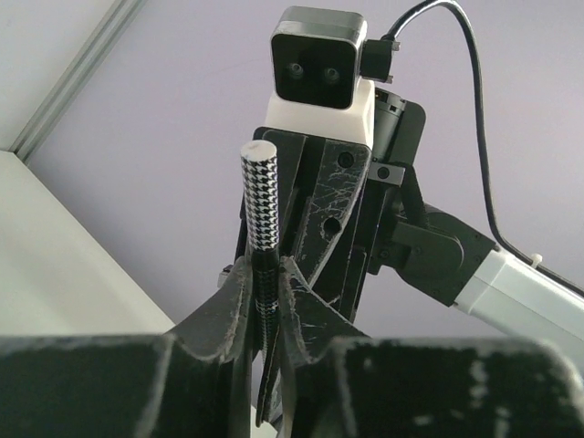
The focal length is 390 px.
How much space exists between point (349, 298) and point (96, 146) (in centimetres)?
70.4

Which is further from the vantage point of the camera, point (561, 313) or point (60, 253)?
point (60, 253)

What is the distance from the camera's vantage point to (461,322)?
65.4 cm

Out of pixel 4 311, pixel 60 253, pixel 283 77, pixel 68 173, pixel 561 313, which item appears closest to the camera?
pixel 283 77

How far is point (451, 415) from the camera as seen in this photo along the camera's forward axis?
0.03 m

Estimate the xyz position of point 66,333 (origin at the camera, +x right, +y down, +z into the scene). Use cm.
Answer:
(-28.2, 14.3, 47.1)

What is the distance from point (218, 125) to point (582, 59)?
586 mm

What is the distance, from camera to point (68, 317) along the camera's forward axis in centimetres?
49.6

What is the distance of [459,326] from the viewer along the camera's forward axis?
65.4 cm

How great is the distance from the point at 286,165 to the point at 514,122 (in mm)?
580

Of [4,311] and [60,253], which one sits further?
[60,253]

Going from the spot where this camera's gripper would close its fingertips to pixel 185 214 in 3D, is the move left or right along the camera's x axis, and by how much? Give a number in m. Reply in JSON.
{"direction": "left", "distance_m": 0.189}

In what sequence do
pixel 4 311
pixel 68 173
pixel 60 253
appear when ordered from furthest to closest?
pixel 68 173 > pixel 60 253 > pixel 4 311

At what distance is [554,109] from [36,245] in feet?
2.67

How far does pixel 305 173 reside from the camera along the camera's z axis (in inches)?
7.49

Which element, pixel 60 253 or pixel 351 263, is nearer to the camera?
pixel 351 263

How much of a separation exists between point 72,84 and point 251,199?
2.575 ft

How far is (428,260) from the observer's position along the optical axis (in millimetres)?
272

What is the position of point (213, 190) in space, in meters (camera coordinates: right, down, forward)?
(-0.145, -0.053, 0.712)

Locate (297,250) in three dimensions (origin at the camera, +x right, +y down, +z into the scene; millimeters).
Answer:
(2, 14, 171)

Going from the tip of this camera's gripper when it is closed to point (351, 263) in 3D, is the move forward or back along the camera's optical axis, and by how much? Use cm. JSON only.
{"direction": "forward", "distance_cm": 5.4}

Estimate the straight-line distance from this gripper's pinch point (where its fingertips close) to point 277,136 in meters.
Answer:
0.07

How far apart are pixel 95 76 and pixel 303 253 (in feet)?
2.46

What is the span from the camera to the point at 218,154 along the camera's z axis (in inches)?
27.95

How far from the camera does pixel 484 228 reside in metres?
0.64

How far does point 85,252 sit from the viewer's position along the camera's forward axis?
64.0cm

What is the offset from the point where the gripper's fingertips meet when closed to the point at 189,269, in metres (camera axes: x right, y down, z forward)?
(-0.182, 0.076, 0.570)
